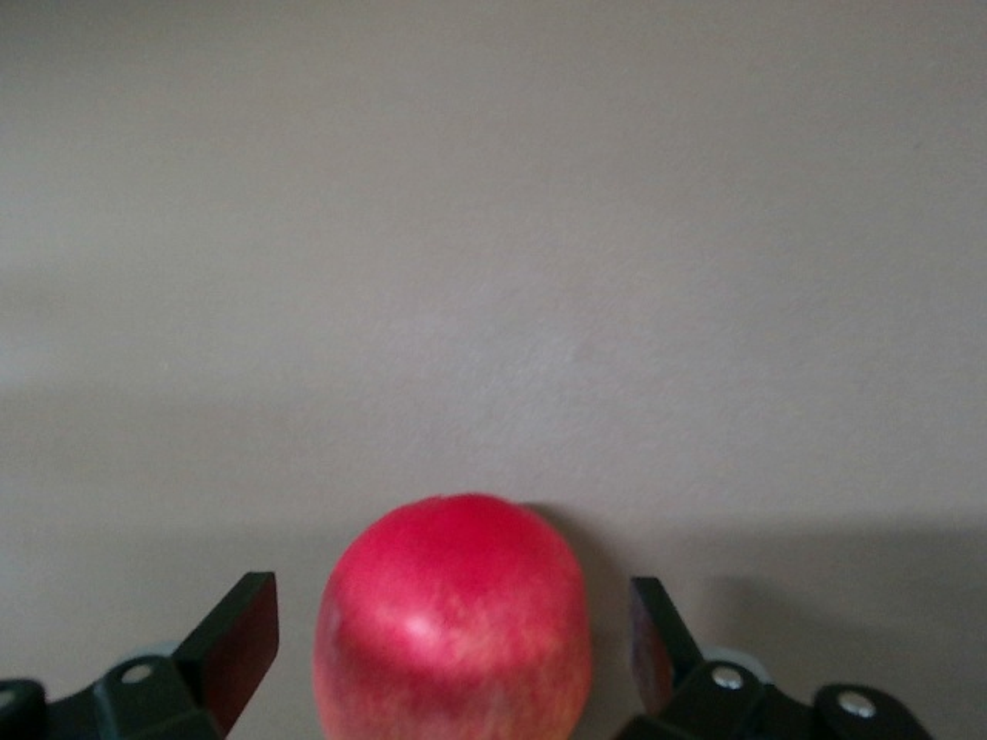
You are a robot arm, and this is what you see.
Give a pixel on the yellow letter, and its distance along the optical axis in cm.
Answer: I don't see a yellow letter.
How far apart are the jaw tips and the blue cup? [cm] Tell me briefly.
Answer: I can't answer that: there isn't a blue cup in the photo.
